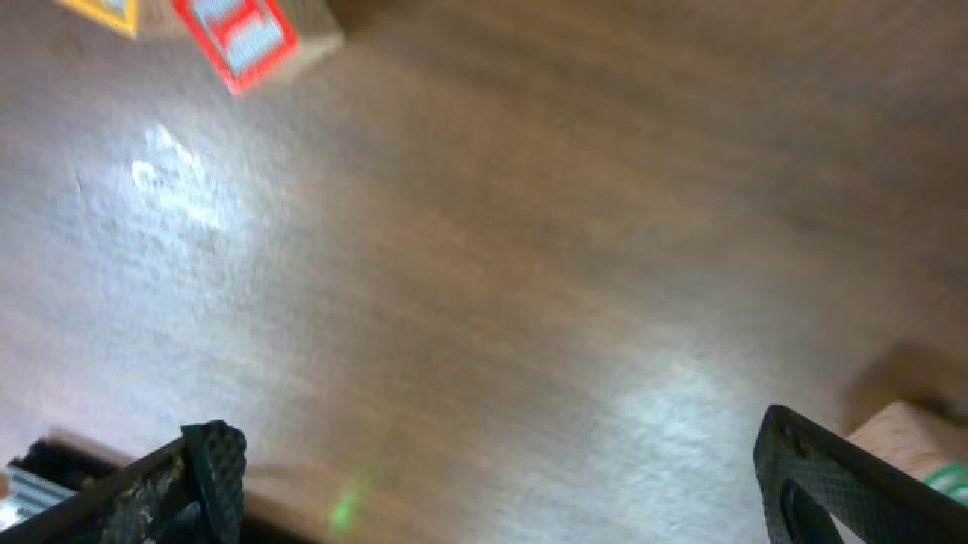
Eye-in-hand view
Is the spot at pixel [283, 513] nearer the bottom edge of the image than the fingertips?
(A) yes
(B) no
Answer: (A)
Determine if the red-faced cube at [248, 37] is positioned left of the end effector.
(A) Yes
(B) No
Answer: (A)
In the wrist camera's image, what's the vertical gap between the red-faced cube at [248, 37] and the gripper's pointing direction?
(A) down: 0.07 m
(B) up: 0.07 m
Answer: (B)
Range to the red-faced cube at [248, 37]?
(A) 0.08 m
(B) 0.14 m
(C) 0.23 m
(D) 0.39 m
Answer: (B)
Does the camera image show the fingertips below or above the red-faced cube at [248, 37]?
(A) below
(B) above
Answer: (A)
